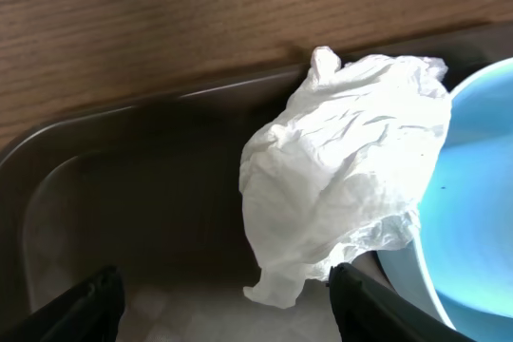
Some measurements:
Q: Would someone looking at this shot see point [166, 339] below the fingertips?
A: yes
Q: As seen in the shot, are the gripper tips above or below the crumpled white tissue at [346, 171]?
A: below
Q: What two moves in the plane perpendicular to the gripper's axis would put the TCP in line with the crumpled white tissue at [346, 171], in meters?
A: 0.039 m to the right, 0.030 m up
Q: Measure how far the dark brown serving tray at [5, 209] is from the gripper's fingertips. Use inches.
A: 3.9 in
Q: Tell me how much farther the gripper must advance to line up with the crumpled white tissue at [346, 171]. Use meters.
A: 0.016 m
